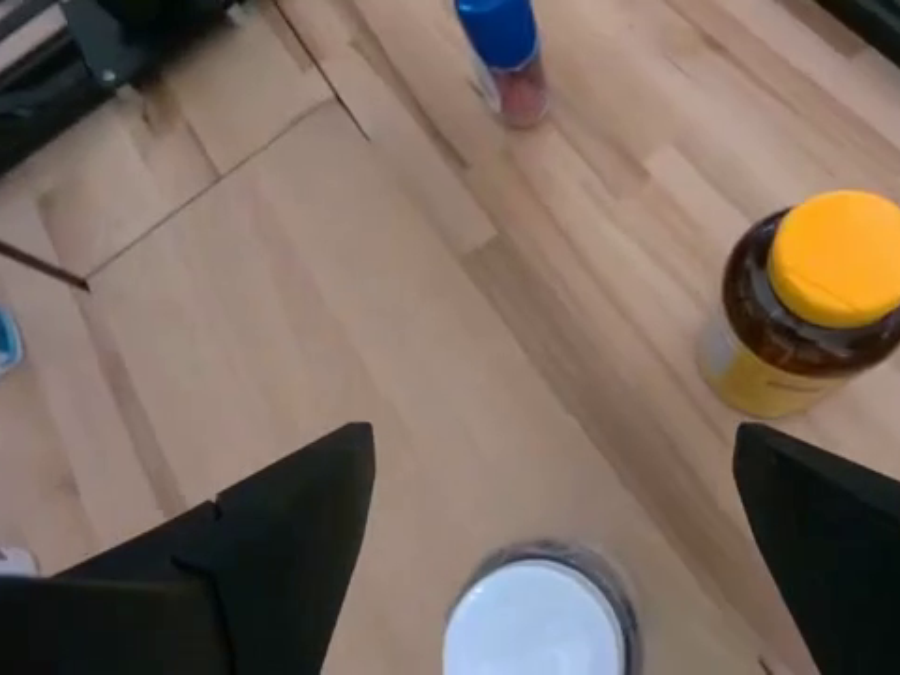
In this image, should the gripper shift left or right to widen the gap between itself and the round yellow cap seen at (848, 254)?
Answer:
left
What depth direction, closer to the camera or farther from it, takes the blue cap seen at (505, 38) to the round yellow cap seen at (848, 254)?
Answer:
closer
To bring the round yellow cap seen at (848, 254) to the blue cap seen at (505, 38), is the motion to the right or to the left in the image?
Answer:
left
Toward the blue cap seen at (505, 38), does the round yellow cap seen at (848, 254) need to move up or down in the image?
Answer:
up
